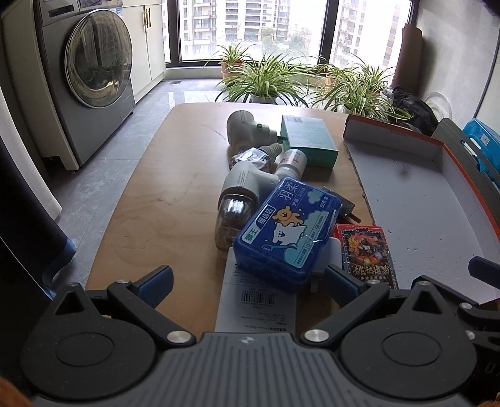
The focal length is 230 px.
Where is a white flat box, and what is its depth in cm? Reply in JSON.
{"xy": [256, 307], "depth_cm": 16.5}
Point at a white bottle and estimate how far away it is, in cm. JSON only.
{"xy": [291, 163], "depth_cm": 26.9}
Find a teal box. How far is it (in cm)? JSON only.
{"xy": [308, 139], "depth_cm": 31.0}
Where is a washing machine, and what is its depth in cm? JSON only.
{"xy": [84, 85], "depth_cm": 67.9}
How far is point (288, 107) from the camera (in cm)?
45.0
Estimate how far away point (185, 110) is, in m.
0.426
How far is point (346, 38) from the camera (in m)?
1.351
